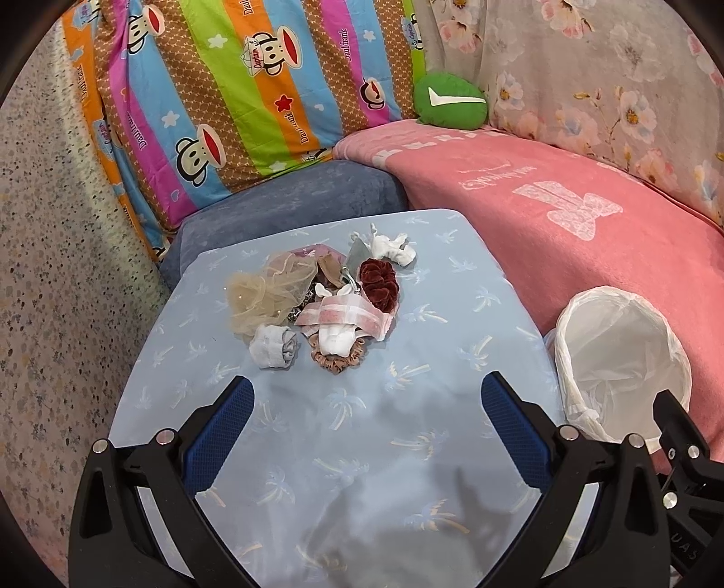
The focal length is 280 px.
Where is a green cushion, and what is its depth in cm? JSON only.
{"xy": [450, 102], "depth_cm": 99.4}
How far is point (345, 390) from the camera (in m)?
0.31
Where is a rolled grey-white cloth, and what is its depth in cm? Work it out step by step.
Position in the image: (274, 346)
Edge pixels: (273, 324), (273, 369)
Apparent span = 369 - 324 = 45 px
True span ≈ 5.7 cm
Distance from the camera = focal length × true span / apparent span = 280 × 5.7 / 45 = 35.5 cm
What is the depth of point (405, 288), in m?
0.42
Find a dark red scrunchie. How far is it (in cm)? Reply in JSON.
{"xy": [379, 283], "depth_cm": 36.0}
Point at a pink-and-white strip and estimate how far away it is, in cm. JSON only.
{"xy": [344, 317], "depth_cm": 32.1}
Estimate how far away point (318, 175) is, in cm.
94.8
